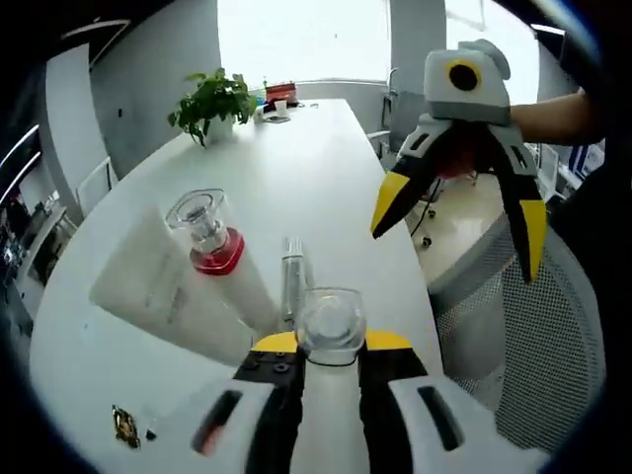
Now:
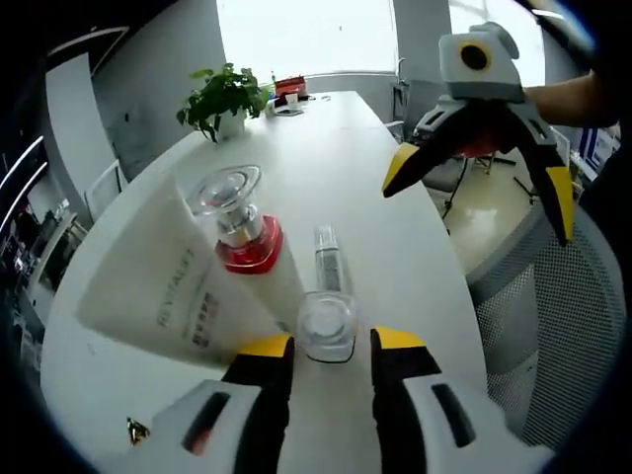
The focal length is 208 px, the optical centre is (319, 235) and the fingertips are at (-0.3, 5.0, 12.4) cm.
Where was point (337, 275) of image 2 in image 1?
[298, 280]
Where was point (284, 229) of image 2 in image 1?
[245, 240]
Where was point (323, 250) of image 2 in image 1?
[291, 256]
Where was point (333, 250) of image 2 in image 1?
[298, 257]
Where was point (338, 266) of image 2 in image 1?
[300, 272]
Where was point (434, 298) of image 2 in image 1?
[393, 307]
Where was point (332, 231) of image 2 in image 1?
[299, 240]
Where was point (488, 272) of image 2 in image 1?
[448, 284]
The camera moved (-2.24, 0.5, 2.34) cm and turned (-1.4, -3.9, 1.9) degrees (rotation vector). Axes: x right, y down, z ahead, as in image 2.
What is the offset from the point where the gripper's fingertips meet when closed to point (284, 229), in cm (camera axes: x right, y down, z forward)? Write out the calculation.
In image 1: (245, 240)
Lens distortion: too large to triangulate
Depth by eye ~ 31.1 cm
Right of the camera = (x - centre x) * depth / focal length = (284 - 319) * 31.1 / 208 = -5.2 cm
Down from the camera = (y - centre y) * depth / focal length = (229 - 235) * 31.1 / 208 = -0.9 cm
From the fingertips = (right, down, depth) - fingertips = (-5.2, -0.9, 31.1) - (-0.3, 5.0, 12.4) = (-4.9, -5.9, 18.7) cm
Would the fingertips close on that exact spot? no
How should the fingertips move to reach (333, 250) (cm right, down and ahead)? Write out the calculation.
In image 1: (298, 257)
Lens distortion: small
Without the rotation = (298, 257) rotated by (1.4, 3.9, -1.9) degrees = (313, 252)
Disparity in x = 313 - 333 = -20 px
Pixels from centre = 313 - 319 = -6 px
Depth = (focal length * move right - pixels from centre * move ahead) / disparity = (208 * (-2.24) - (-6) * 2.34) / (-20) = (-465.92 - (-14.04)) / (-20) = -451.88 / (-20) = 22.6 cm
Right of the camera = (x - centre x) * depth / focal length = (333 - 319) * 22.6 / 208 = 1.5 cm
Down from the camera = (y - centre y) * depth / focal length = (250 - 235) * 22.6 / 208 = 1.6 cm
From the fingertips = (right, down, depth) - fingertips = (1.5, 1.6, 22.6) - (-0.3, 5.0, 12.4) = (1.8, -3.4, 10.2) cm
Would the fingertips close on that exact spot? no
